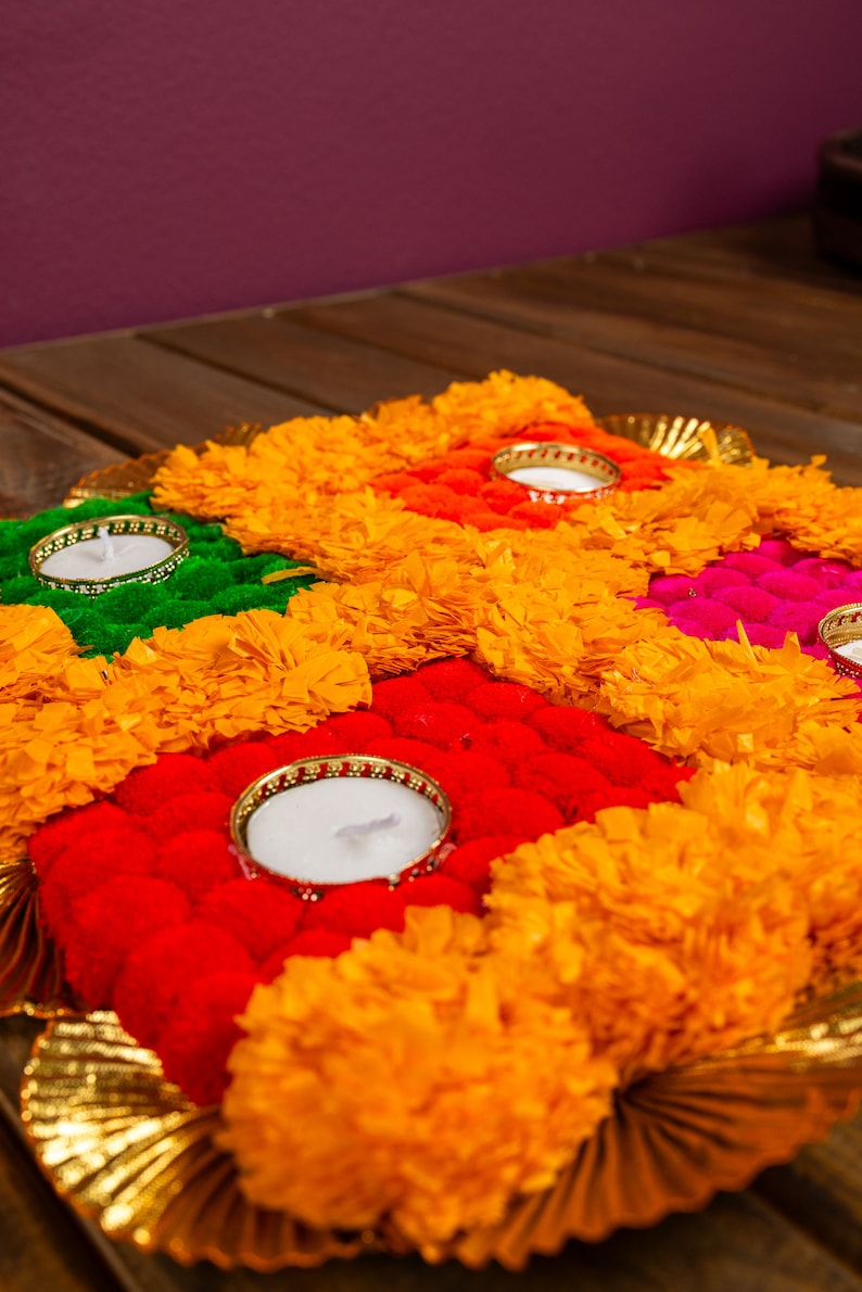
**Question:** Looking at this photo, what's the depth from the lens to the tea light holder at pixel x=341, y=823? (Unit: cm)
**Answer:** 37.0 centimeters

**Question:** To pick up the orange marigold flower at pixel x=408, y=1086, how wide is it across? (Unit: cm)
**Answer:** 6.3 centimeters

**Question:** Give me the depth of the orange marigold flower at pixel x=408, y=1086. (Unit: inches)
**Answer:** 11.7 inches

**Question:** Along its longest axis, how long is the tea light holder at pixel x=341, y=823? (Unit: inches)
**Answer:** 1.7 inches

